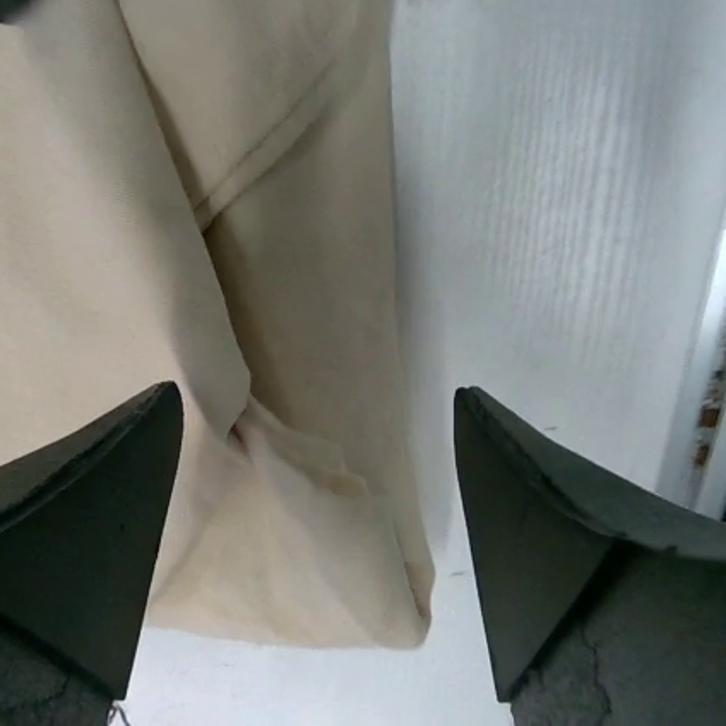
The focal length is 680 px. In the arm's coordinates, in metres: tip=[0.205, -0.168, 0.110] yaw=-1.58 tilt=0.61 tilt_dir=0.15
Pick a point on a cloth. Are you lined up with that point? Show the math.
Cloth: at (9, 271)
Going straight down, the gripper lands at: (350, 324)
Error right in the image ≈ -0.097 m
Error up in the image ≈ 0.018 m
Image right, in the arm's axes = (cos(yaw), sin(yaw)) = (cos(-1.58), sin(-1.58)) = (-0.009, -1.000)
Image up, in the arm's axes = (-sin(yaw), cos(yaw)) = (1.000, -0.009)
Move = error right × image right + error up × image up = -0.097 × (-0.009, -1.000) + 0.018 × (1.000, -0.009) = (0.019, 0.097) m
Goal = tip + move = (0.205, -0.168) + (0.019, 0.097) = (0.224, -0.071) m
Length of the move = √(0.019² + 0.097²) = 0.099 m
Lined up (within 0.02 m)? 0.099 ≥ 0.02, so no
